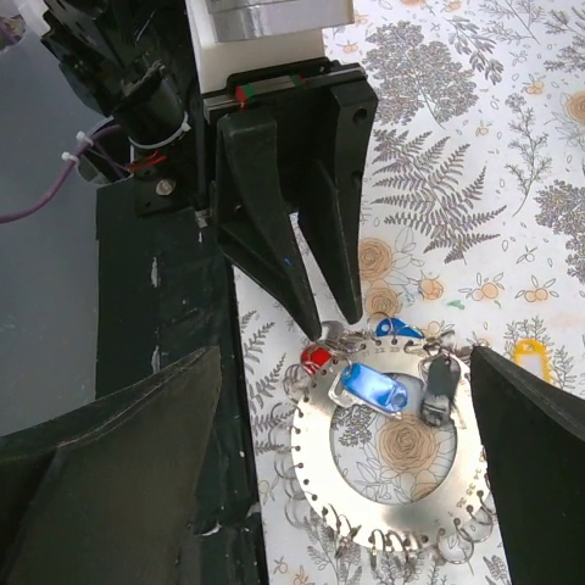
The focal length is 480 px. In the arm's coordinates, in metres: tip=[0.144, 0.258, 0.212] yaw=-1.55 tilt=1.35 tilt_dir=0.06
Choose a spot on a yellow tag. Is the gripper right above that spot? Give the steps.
Yellow tag: pixel (530, 356)
Going straight down, the gripper lands at: (397, 457)
Error right in the picture ≈ 0.096 m
Error up in the picture ≈ 0.065 m
Picture right, in the arm's axes = (cos(yaw), sin(yaw)) = (cos(-1.55), sin(-1.55)) = (0.021, -1.000)
Picture up, in the arm's axes = (-sin(yaw), cos(yaw)) = (1.000, 0.021)
Move = error right * picture right + error up * picture up = 0.096 * (0.021, -1.000) + 0.065 * (1.000, 0.021) = (0.067, -0.095) m
Goal = tip + move = (0.144, 0.258) + (0.067, -0.095) = (0.211, 0.163) m
Length of the move = sqrt(0.067^2 + (-0.095)^2) = 0.116 m
Lined up (within 0.02 m)? 0.116 >= 0.02, so no
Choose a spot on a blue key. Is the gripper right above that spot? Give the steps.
Blue key: pixel (389, 326)
Going straight down, the gripper lands at: (397, 457)
Error right in the picture ≈ -0.002 m
Error up in the picture ≈ 0.095 m
Picture right, in the arm's axes = (cos(yaw), sin(yaw)) = (cos(-1.55), sin(-1.55)) = (0.021, -1.000)
Picture up, in the arm's axes = (-sin(yaw), cos(yaw)) = (1.000, 0.021)
Move = error right * picture right + error up * picture up = -0.002 * (0.021, -1.000) + 0.095 * (1.000, 0.021) = (0.095, 0.004) m
Goal = tip + move = (0.144, 0.258) + (0.095, 0.004) = (0.239, 0.262) m
Length of the move = sqrt(0.095^2 + 0.004^2) = 0.095 m
Lined up (within 0.02 m)? 0.095 >= 0.02, so no
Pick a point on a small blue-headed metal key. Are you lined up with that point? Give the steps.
Small blue-headed metal key: pixel (360, 384)
Going straight down, the gripper lands at: (397, 457)
Error right in the picture ≈ -0.023 m
Error up in the picture ≈ 0.047 m
Picture right, in the arm's axes = (cos(yaw), sin(yaw)) = (cos(-1.55), sin(-1.55)) = (0.021, -1.000)
Picture up, in the arm's axes = (-sin(yaw), cos(yaw)) = (1.000, 0.021)
Move = error right * picture right + error up * picture up = -0.023 * (0.021, -1.000) + 0.047 * (1.000, 0.021) = (0.047, 0.024) m
Goal = tip + move = (0.144, 0.258) + (0.047, 0.024) = (0.191, 0.282) m
Length of the move = sqrt(0.047^2 + 0.024^2) = 0.053 m
Lined up (within 0.02 m)? 0.053 >= 0.02, so no
